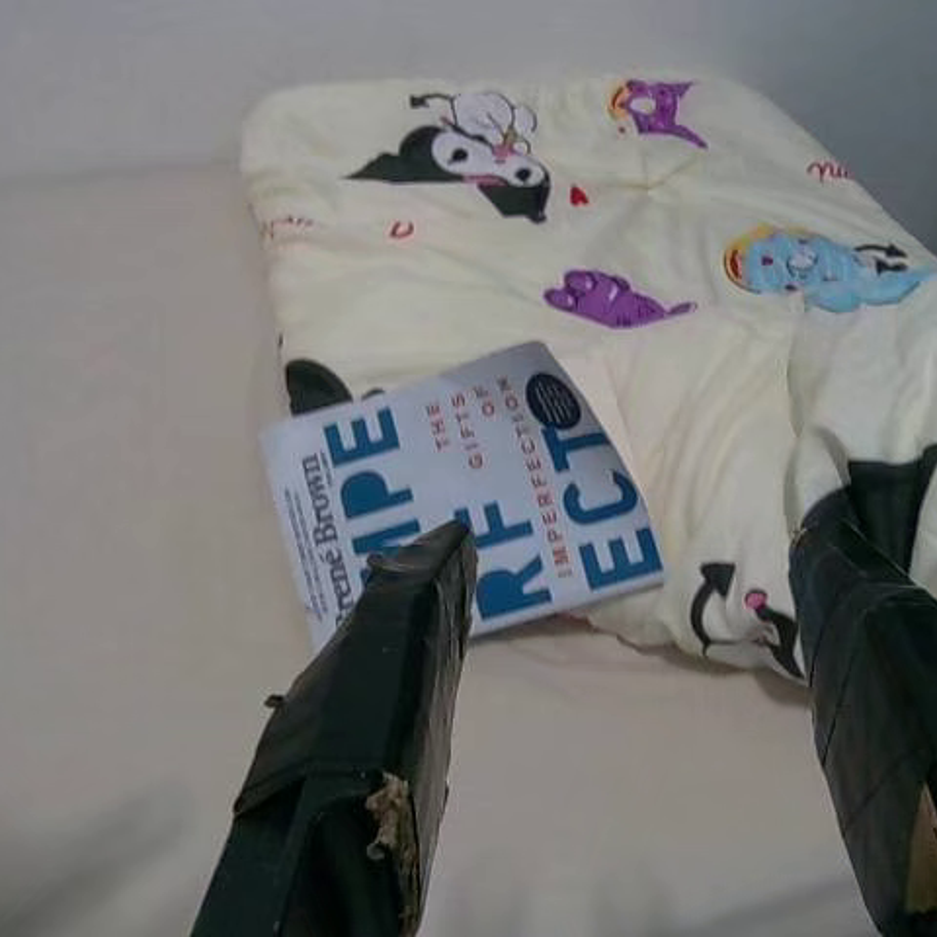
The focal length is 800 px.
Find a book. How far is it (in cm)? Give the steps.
Location: (467, 500)
Endpoints: (289, 549), (619, 456)
Apparent size = √((619 − 289)² + (549 − 456)²) = 343 px
Physical size ≈ 18.8 cm
Distance = focal length × physical size ÷ apparent size = 800 × 18.8 ÷ 343 = 43.8 cm
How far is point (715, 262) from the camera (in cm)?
68.1
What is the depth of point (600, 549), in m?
0.42
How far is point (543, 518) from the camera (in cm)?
42.4
